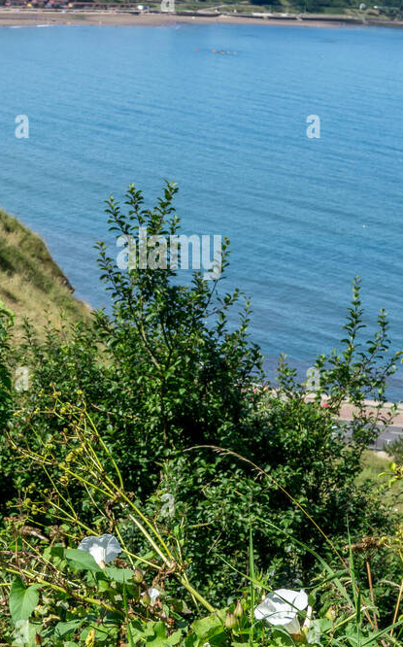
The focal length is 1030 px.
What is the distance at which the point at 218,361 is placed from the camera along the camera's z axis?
11.0 metres

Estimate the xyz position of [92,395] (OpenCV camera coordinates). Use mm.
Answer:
(-1104, 732, 10436)

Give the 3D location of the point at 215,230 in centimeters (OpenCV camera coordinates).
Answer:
(81, -559, 6197)

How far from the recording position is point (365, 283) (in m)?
54.2

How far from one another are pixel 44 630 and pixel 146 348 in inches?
304

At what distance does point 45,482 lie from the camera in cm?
838

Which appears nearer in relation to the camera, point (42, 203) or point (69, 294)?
point (69, 294)

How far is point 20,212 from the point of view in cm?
6058

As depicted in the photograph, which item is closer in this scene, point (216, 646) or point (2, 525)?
point (216, 646)

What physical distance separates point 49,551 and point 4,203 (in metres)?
61.4

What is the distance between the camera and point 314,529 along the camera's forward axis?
33.9 feet

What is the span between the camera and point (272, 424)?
37.3 ft

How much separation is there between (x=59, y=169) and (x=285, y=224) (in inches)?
720

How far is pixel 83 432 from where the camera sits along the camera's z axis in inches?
161

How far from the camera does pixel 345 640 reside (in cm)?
290

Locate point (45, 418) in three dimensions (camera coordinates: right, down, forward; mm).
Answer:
(-1421, 859, 9342)

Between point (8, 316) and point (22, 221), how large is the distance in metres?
48.9

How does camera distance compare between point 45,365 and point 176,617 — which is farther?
point 45,365

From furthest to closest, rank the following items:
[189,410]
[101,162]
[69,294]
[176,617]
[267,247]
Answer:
[101,162] > [267,247] > [69,294] > [189,410] > [176,617]

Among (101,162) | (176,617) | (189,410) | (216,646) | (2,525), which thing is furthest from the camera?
(101,162)

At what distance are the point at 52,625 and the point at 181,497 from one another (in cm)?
570

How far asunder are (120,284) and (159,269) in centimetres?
45

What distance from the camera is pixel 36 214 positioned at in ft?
199
